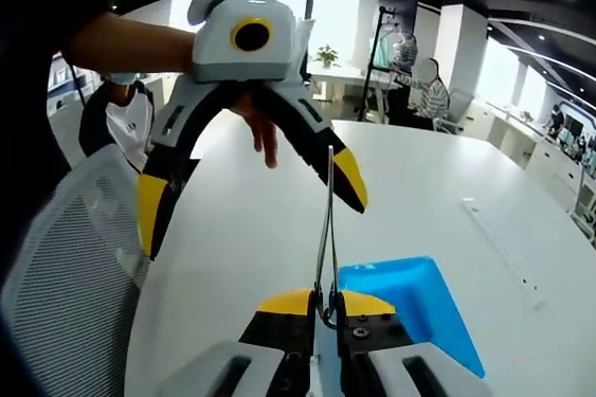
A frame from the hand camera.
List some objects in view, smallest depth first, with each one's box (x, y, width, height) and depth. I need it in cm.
1. blue plastic tray: [339, 256, 146, 122]; 24.3 cm
2. gray mesh office chair: [433, 88, 41, 46]; 185.5 cm
3. white desk: [307, 61, 93, 62]; 196.4 cm
4. white desk: [459, 102, 86, 66]; 216.2 cm
5. green potted plant: [315, 44, 24, 25]; 261.9 cm

